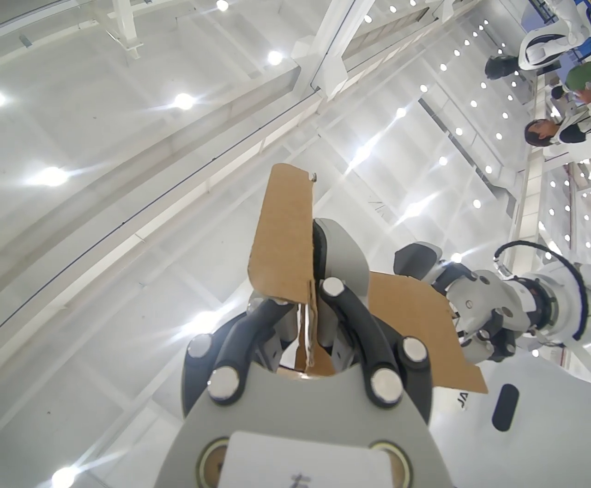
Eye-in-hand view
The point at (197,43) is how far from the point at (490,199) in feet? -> ~22.8 feet
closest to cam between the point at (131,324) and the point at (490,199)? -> The point at (131,324)
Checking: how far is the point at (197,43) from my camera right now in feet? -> ~12.8 feet
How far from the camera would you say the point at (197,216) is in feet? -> ~12.8 feet
